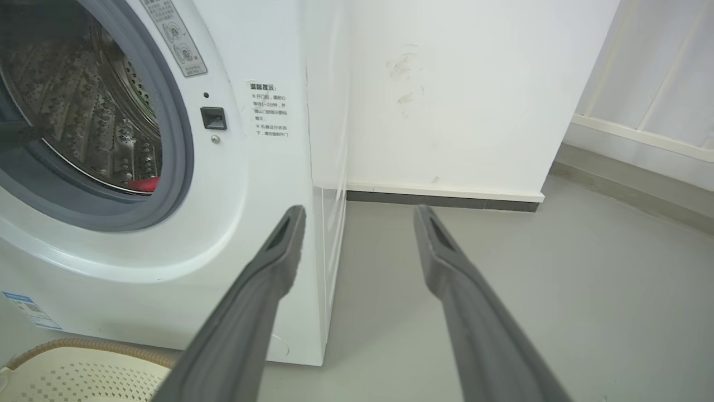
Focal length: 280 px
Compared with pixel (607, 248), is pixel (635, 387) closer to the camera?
Yes
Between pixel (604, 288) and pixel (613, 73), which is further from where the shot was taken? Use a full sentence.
Of the two, pixel (613, 73) and pixel (604, 288), the farther is pixel (613, 73).
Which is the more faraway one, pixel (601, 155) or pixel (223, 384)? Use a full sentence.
As for pixel (601, 155) and pixel (223, 384), the farther away is pixel (601, 155).
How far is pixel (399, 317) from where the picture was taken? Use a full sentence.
Seen from the camera, pixel (399, 317) lies at a depth of 621 mm.
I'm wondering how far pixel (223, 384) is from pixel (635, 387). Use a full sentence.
As the crow flies, pixel (635, 387) to pixel (223, 384) is 790 mm.
